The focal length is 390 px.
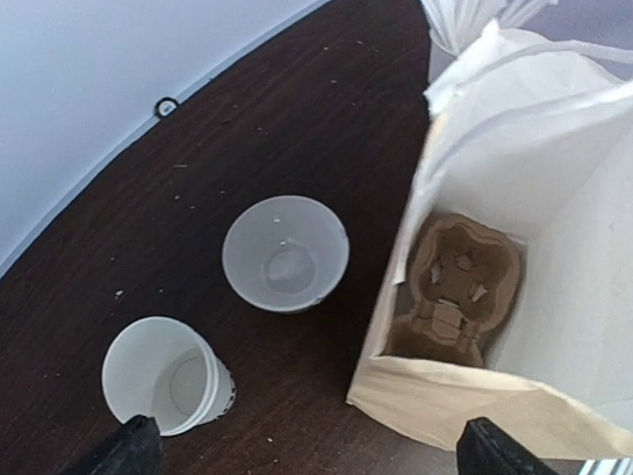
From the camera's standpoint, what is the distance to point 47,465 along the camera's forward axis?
0.32 meters

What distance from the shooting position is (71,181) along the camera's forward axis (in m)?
0.49

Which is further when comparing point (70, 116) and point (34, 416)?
point (70, 116)

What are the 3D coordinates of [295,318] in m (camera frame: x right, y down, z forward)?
(-0.021, 0.083, 0.393)

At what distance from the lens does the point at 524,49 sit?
19.4 cm

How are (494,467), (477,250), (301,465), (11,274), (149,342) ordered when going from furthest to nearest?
1. (11,274)
2. (477,250)
3. (301,465)
4. (149,342)
5. (494,467)

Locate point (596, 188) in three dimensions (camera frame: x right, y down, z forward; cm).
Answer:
(21.1, -3.7, 24.1)

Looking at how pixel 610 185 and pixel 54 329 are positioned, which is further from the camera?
pixel 54 329

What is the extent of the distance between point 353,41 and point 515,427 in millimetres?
611

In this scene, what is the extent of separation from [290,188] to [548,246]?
0.29 metres

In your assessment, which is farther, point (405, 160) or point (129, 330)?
point (405, 160)

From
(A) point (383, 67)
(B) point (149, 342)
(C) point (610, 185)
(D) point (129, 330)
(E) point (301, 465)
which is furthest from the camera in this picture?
(A) point (383, 67)

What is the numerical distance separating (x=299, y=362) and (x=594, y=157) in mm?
319

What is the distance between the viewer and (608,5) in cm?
45.9

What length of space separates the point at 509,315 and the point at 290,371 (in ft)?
0.74

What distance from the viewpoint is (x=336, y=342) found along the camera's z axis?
14.99 inches

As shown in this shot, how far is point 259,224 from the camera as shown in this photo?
0.39m

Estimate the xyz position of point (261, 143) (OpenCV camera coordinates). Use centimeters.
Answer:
(-7.1, -12.3, 49.9)

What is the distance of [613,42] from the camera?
0.50 meters

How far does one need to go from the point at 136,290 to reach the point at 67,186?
0.22m

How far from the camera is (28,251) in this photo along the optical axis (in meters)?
0.45

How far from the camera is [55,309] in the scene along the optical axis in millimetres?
406

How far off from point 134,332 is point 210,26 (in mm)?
486
